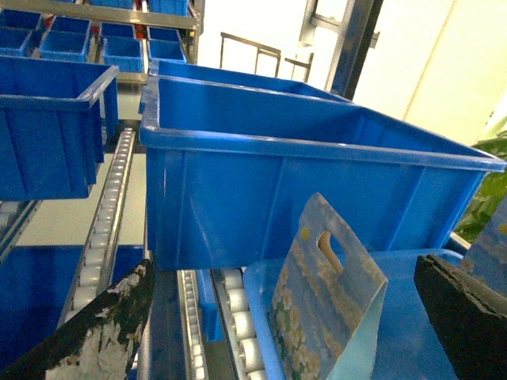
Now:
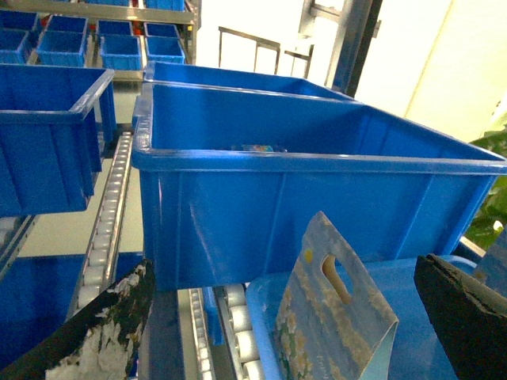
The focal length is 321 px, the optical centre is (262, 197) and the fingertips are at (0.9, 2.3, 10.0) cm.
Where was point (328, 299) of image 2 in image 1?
[323, 272]
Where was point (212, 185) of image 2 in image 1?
[216, 166]
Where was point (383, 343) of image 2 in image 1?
[373, 303]
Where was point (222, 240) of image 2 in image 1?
[222, 222]
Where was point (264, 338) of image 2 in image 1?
[261, 318]
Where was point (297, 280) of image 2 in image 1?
[293, 259]
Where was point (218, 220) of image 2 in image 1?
[219, 202]
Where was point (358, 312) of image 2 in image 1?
[351, 279]
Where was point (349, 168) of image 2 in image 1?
[345, 156]
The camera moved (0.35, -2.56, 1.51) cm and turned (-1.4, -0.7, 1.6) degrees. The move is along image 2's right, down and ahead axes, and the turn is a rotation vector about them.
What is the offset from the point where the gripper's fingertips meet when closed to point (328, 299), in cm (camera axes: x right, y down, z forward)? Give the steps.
Match in image 1: (323, 272)
Lens distortion: small
Without the rotation = (323, 272) rotated by (1.4, 0.7, -1.6) degrees = (329, 262)
Disparity in y = 262 - 299 = -37 px
Pixels from centre = 262 - 197 = 65 px
Depth = (focal length · move down - pixels from centre · move ahead) / disparity = (321 · (-2.56) - 65 · 1.51) / (-37) = (-821.76 - 98.15) / (-37) = -919.91 / (-37) = 24.9 cm
Right of the camera = (x - centre x) · depth / focal length = (328 - 262) · 24.9 / 321 = 5.1 cm
Down from the camera = (y - centre y) · depth / focal length = (299 - 197) · 24.9 / 321 = 7.9 cm
From the fingertips = (right, down, depth) - fingertips = (5.1, 7.9, 24.9) - (0.9, 2.3, 10.0) = (4.2, 5.6, 14.9) cm
Would closing now pinch that exact spot? no
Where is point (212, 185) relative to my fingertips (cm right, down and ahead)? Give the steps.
Match in image 1: (216, 166)
Lens distortion: small
Without the rotation = (216, 166) rotated by (1.4, 0.7, -1.6) degrees = (219, 159)
Disparity in y = 159 - 185 = -26 px
Pixels from centre = 159 - 197 = -38 px
Depth = (focal length · move down - pixels from centre · move ahead) / disparity = (321 · (-2.56) - (-38) · 1.51) / (-26) = (-821.76 - (-57.38)) / (-26) = -764.38 / (-26) = 29.4 cm
Right of the camera = (x - centre x) · depth / focal length = (212 - 262) · 29.4 / 321 = -4.6 cm
Down from the camera = (y - centre y) · depth / focal length = (185 - 197) · 29.4 / 321 = -1.1 cm
From the fingertips = (right, down, depth) - fingertips = (-4.6, -1.1, 29.4) - (0.9, 2.3, 10.0) = (-5.5, -3.4, 19.4) cm
Would closing now pinch that exact spot? no
